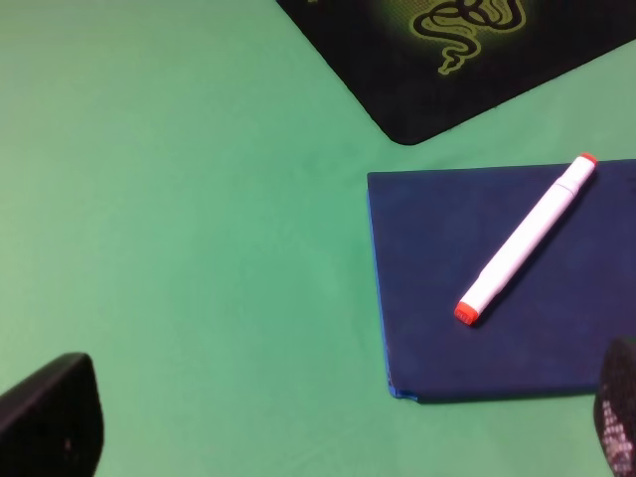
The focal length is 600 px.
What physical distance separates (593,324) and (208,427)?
0.777 ft

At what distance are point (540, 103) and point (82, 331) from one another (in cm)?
37.5

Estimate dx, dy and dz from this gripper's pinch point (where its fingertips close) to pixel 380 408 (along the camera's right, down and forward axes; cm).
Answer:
(3.0, 6.7, 23.0)

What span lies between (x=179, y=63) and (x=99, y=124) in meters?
0.086

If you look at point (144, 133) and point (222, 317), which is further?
point (144, 133)

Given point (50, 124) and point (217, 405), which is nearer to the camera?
point (217, 405)

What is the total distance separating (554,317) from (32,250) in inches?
13.51

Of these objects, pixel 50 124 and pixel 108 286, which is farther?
pixel 50 124

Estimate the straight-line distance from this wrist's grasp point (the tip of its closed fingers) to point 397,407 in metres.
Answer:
0.243

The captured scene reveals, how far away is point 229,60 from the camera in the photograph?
0.508 meters

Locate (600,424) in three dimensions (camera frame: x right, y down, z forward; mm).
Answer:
(44, 29, 96)

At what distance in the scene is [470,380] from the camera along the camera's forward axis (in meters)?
0.350

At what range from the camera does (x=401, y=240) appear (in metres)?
0.399

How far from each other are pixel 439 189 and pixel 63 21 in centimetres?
36.5

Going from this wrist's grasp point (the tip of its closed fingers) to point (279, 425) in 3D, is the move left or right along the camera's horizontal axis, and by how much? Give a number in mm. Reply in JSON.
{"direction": "left", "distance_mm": 29}

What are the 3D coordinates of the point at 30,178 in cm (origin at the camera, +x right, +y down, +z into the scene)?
(-21.5, -4.7, 44.5)

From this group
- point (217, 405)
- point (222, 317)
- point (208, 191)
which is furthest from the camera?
point (208, 191)

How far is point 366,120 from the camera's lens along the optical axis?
0.471 meters

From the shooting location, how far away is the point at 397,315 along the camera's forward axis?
37.2cm

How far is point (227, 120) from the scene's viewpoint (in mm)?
473

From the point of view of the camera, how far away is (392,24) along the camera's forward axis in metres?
0.526

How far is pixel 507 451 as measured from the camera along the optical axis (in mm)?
341

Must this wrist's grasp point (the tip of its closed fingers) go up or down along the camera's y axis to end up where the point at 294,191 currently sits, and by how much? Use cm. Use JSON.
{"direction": "up", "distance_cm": 6.7}

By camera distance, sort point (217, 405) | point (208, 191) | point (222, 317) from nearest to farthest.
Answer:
point (217, 405) < point (222, 317) < point (208, 191)

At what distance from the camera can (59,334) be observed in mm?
381

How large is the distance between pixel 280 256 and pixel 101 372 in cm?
13.2

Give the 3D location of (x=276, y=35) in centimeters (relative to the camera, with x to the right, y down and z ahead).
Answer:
(-4.0, -17.9, 52.3)
